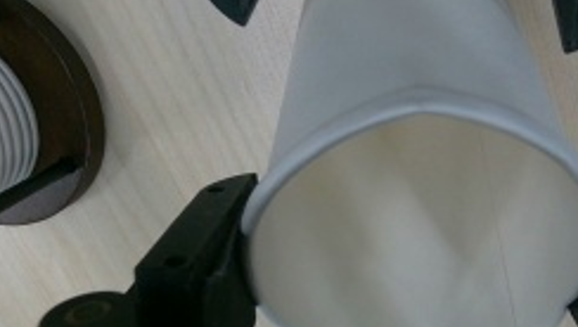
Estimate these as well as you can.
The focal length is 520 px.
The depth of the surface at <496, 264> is 8.1cm.
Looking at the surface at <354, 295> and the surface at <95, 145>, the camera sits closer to the surface at <354, 295>.
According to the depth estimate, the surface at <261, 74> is 20.5cm from the camera.
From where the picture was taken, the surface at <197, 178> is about 23.1cm away.
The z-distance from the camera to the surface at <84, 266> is 26.8cm.
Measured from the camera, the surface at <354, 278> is 8.8cm away.
